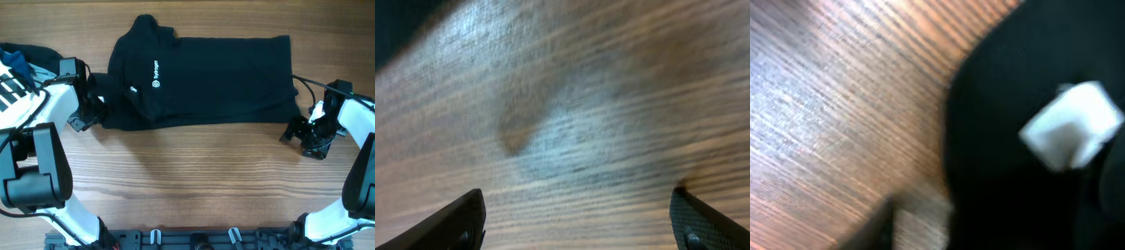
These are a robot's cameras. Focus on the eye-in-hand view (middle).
Q: Is the shirt located at [385, 10] leftward or rightward of the gripper?
A: left
B: right
A: A
Q: How should the TCP move vertically in its camera image, up or down, to point straight at the shirt located at [385, 10]?
A: up
B: down
A: A
Q: Tell me how far into the scene the shirt located at [385, 10] sits, measured from the camera.
A: 1.8 inches
B: 4.6 inches
C: 2.9 inches
A: C
